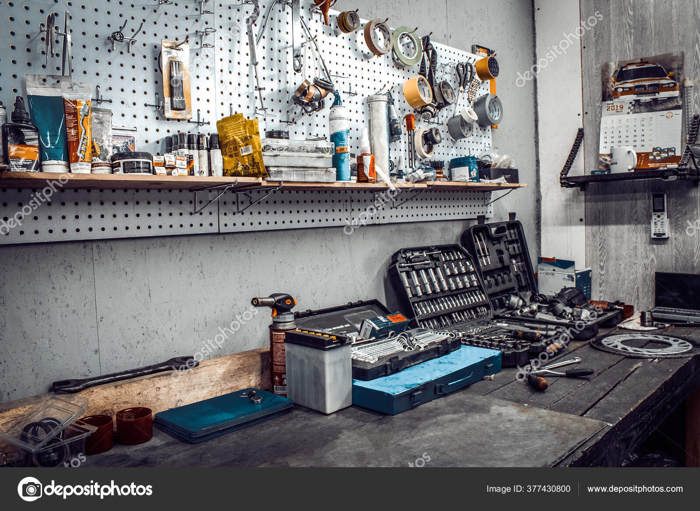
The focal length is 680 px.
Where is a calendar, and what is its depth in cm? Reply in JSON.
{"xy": [642, 111], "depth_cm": 248.9}
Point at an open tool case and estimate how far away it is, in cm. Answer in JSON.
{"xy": [455, 301], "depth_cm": 212.7}
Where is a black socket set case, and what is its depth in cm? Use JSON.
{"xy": [353, 324], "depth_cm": 184.2}
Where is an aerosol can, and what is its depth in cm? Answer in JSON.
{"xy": [278, 336], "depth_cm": 160.7}
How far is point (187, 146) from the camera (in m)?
1.522
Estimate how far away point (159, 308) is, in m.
1.605
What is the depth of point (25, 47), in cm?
140.8
